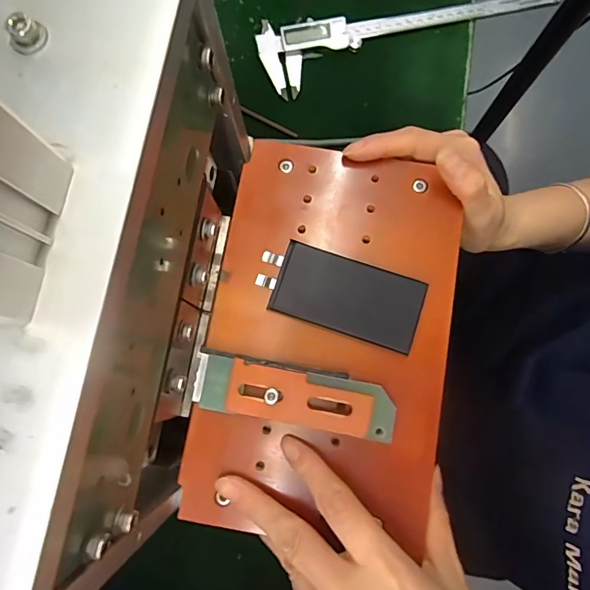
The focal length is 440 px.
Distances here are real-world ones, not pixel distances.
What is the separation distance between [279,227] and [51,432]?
17.7 centimetres

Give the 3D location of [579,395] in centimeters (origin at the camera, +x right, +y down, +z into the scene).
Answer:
(16.5, 5.8, 25.2)

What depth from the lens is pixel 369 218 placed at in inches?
10.57

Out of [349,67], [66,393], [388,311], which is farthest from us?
[349,67]

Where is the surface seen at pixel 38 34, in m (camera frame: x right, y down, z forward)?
(-0.083, -0.084, 0.140)

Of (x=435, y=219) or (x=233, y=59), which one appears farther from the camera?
(x=233, y=59)

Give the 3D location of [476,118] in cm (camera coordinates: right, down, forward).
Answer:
(36.5, -35.4, 87.2)

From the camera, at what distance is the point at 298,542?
21.7 centimetres

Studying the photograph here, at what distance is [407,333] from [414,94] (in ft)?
0.852

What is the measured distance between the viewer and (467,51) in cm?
41.3

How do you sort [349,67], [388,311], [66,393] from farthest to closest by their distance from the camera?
[349,67] → [388,311] → [66,393]

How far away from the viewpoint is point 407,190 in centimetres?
27.1

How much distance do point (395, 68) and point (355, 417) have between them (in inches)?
12.93

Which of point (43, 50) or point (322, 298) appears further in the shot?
point (322, 298)

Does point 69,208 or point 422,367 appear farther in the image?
point 422,367

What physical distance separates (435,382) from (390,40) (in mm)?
327

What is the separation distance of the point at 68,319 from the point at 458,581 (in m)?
0.229

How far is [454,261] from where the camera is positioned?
263 mm

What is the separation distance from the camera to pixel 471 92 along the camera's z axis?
826 millimetres

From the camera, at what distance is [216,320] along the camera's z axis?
0.259 metres

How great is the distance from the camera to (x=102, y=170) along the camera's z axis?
134 millimetres

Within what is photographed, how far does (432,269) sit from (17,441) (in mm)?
220

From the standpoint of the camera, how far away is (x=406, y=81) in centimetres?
40.3
